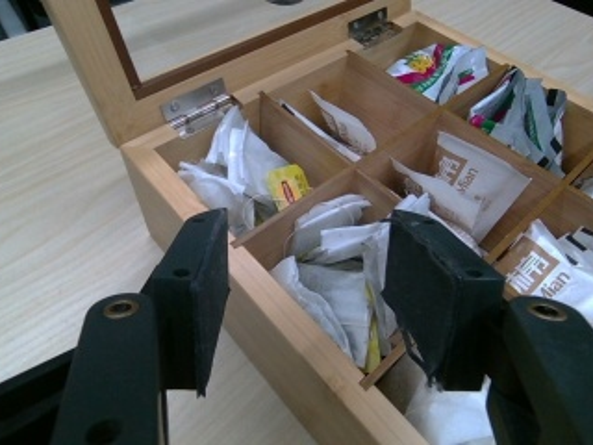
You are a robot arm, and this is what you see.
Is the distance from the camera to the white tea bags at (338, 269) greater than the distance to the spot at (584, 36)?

No

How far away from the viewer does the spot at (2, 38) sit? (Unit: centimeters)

145.3 cm

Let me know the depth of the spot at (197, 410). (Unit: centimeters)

19.1 cm

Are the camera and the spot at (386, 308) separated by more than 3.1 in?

Yes

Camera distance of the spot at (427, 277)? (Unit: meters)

0.085 m

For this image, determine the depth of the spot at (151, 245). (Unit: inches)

9.6 in

